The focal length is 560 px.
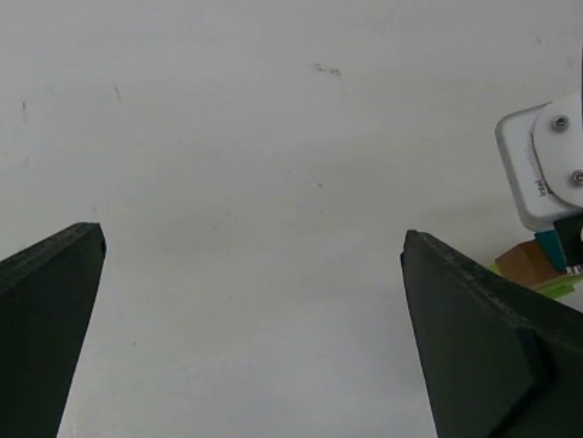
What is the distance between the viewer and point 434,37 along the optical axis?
52.8 cm

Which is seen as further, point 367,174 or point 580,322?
point 367,174

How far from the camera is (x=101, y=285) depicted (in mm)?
332

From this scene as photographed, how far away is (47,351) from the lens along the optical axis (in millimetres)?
116

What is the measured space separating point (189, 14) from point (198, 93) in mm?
82

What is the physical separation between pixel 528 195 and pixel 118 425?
0.777ft

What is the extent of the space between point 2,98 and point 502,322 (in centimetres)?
37.2

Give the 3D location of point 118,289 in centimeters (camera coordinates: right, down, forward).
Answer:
(-10.3, 4.2, 33.4)

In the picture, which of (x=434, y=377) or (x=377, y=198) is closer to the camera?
(x=434, y=377)

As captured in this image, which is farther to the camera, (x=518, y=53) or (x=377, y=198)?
(x=518, y=53)

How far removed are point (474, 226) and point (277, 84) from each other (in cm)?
19.0

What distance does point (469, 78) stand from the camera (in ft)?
1.693

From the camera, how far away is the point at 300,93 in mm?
446

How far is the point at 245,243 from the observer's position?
0.372 meters

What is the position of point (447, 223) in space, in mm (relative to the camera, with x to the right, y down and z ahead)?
(118, 3, 431)

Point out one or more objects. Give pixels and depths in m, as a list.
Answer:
- tower [535,259]: 0.327 m

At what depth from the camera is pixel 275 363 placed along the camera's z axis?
0.343 metres

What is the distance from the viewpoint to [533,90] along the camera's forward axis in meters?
0.537
